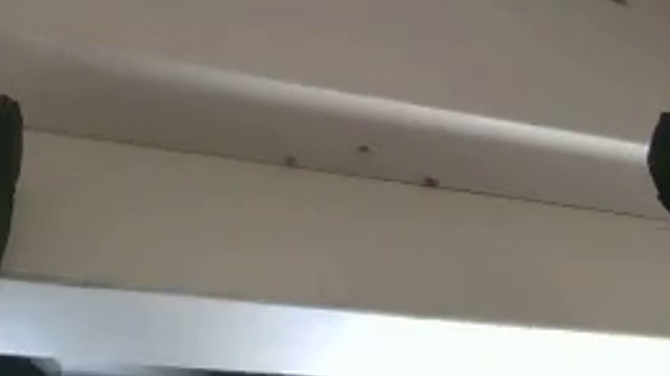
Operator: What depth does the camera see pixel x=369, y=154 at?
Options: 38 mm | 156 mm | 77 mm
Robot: 156 mm
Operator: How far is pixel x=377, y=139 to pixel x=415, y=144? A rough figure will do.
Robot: 7 mm
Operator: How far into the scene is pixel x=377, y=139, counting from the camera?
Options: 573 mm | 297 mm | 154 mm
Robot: 154 mm
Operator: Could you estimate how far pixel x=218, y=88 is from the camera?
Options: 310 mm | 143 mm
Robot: 143 mm
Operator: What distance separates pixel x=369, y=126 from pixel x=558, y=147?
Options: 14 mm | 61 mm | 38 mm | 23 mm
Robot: 38 mm
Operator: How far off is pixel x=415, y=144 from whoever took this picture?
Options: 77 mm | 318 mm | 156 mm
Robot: 156 mm
